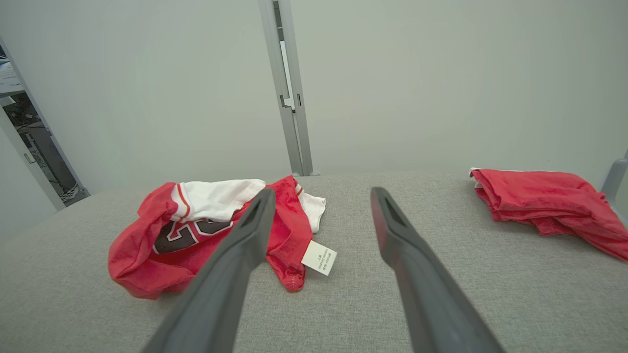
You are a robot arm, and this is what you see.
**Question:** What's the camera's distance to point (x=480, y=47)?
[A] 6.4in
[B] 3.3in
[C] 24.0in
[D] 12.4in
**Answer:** [C] 24.0in

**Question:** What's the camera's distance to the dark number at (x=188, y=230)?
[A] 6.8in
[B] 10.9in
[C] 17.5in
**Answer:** [B] 10.9in

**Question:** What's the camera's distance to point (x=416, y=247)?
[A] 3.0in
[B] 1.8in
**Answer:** [A] 3.0in

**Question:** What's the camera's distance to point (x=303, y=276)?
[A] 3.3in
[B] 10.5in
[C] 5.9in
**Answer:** [B] 10.5in

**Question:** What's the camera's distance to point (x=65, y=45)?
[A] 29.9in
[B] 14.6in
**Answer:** [A] 29.9in

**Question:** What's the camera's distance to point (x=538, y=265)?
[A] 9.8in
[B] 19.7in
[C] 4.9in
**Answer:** [A] 9.8in

